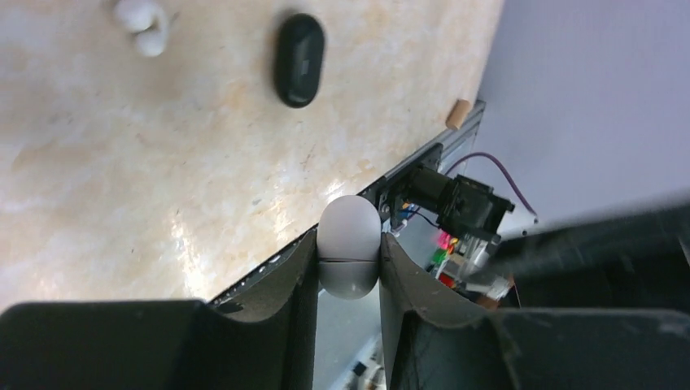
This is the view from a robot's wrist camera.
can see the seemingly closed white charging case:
True.
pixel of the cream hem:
Not visible.
